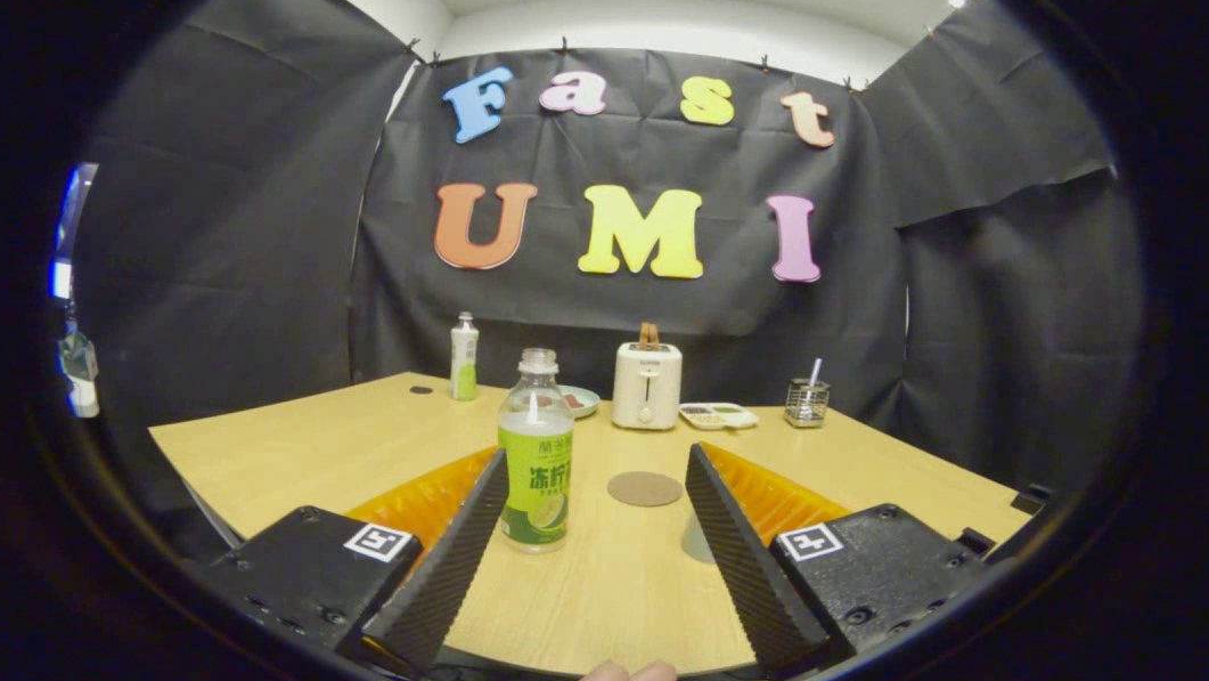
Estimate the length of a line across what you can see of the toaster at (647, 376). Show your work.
Physical size ≈ 12.3 cm
Opposite edges: (614, 374), (680, 379)
Size in pixels = √((680 − 614)² + (379 − 374)²) = 66 px
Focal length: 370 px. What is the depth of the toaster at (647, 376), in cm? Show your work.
Depth = focal length × physical size / size in pixels = 370 × 12.3 / 66 = 69.0 cm
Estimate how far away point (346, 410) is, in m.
0.54
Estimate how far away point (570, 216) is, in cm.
102.1
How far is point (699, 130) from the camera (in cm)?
103.9
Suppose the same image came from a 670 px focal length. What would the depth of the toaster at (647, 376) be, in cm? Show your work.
Depth = focal length × physical size / size in pixels = 670 × 12.3 / 66 = 124.9 cm
